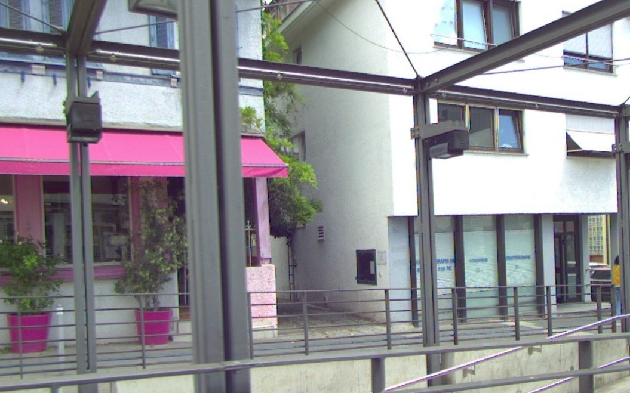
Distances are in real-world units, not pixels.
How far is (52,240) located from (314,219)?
23.4 feet

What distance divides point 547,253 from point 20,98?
13157 millimetres

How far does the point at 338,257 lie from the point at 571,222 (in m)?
8.23

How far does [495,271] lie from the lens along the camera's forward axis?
1519cm

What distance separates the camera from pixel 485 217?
15.2 metres

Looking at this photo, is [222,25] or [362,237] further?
[362,237]

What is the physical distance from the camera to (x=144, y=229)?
35.4ft

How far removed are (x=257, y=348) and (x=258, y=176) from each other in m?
3.78

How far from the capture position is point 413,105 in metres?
5.51

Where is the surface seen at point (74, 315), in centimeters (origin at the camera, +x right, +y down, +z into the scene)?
(-163, 78, 400)

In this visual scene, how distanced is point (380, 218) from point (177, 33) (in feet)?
41.2

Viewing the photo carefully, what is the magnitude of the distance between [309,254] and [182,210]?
1621cm

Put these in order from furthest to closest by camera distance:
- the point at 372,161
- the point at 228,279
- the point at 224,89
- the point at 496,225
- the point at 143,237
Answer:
the point at 496,225 > the point at 372,161 > the point at 228,279 > the point at 143,237 > the point at 224,89

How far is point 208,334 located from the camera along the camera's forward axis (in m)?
11.0

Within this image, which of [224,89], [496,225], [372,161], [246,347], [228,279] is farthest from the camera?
[496,225]

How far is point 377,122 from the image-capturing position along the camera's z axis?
1400cm

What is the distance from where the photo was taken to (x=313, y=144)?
17345mm

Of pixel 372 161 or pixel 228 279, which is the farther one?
pixel 372 161

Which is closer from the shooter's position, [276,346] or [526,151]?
[276,346]

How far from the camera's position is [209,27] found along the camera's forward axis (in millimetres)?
1393

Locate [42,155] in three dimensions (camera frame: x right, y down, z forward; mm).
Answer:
(-4144, -586, 9206)

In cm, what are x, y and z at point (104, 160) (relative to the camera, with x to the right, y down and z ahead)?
(-335, -53, 960)

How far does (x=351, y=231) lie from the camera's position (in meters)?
15.1
